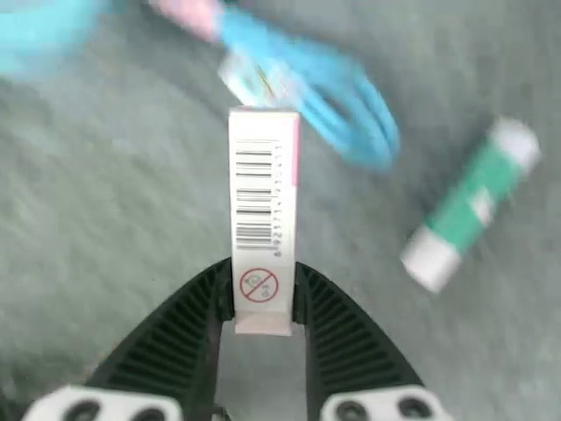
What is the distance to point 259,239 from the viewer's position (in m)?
0.108

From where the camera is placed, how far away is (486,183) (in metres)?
0.189

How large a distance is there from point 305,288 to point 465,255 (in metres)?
0.133

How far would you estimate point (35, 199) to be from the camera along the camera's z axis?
0.634 ft

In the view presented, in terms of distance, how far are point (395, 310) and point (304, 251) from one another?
0.063 m

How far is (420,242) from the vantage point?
0.205 m

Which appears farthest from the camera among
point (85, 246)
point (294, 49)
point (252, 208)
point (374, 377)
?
point (85, 246)

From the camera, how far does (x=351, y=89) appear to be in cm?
17.4

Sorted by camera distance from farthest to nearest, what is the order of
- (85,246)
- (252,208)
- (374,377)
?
(85,246)
(252,208)
(374,377)

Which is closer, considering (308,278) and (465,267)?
(308,278)

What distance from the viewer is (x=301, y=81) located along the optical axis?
0.174 meters

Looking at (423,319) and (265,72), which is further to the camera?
(423,319)

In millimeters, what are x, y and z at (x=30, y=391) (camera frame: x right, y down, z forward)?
(-147, 103, 224)

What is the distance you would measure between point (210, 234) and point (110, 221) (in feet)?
0.164

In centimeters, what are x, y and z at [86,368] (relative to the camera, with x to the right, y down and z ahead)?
(-11.4, 8.9, 22.3)

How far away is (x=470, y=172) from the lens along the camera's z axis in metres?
0.193

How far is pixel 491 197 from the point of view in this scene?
19.0cm

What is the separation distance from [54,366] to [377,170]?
206 millimetres

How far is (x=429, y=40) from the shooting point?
0.181m

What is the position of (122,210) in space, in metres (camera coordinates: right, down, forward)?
(-0.083, 0.000, 0.197)

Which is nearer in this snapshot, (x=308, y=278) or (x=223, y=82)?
(x=308, y=278)

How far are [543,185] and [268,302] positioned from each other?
6.57 inches

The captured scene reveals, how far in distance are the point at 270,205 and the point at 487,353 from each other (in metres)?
0.196
